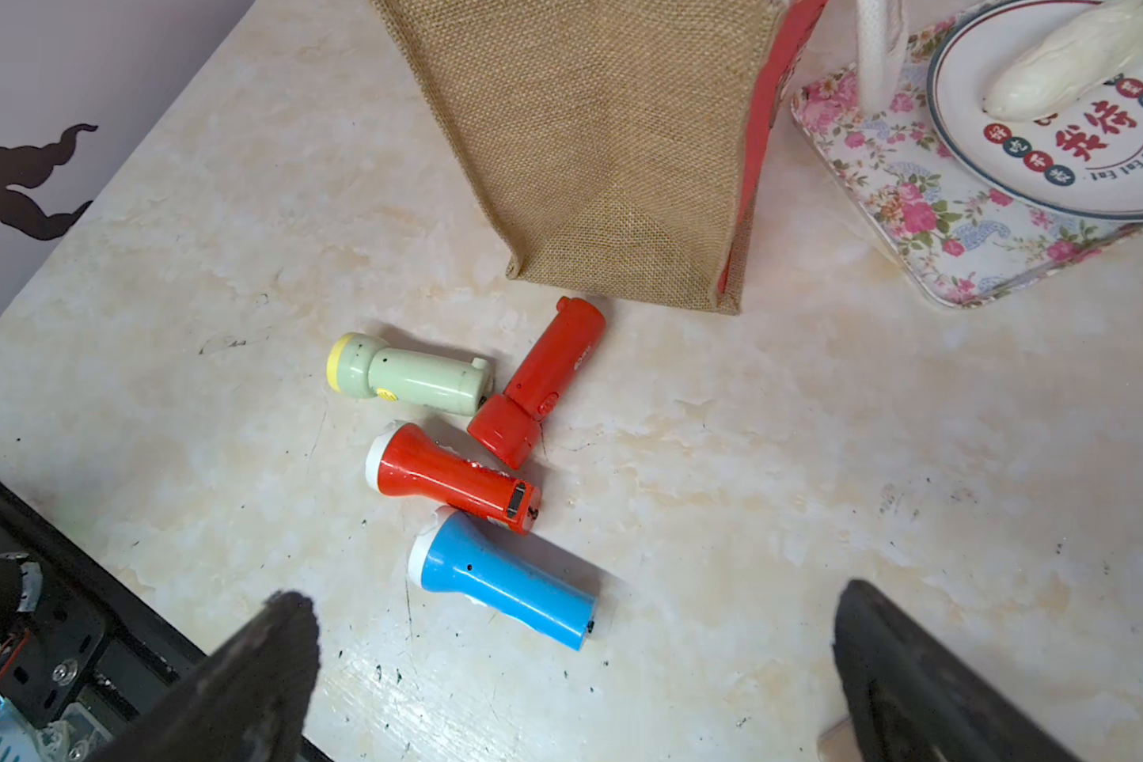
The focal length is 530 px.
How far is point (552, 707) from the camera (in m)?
0.33
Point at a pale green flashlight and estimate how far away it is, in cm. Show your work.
Pixel: (370, 369)
Edge pixels: (328, 359), (490, 392)
Size in the image = sqrt((490 - 328)**2 + (392 - 359)**2) = 165 px
Real size ~ 12.4 cm
Depth = focal length * real size / size in the image = 530 * 12.4 / 165 = 39.8 cm
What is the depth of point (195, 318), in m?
0.50
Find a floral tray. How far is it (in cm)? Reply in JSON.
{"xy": [977, 244], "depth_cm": 38.3}
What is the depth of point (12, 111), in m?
0.56
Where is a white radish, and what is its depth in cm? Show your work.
Pixel: (1103, 39)
Edge pixels: (1055, 30), (1092, 86)
Size in the image = sqrt((1092 - 1055)**2 + (86 - 30)**2) = 67 px
Real size ~ 4.5 cm
Depth = focal length * real size / size in the image = 530 * 4.5 / 67 = 35.6 cm
